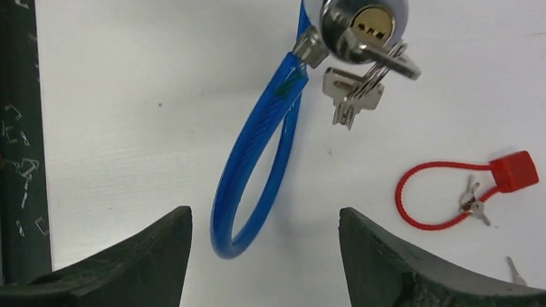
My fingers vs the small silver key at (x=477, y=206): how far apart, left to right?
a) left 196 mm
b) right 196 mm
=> b
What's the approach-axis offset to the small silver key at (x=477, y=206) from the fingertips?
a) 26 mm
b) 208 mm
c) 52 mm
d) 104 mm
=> d
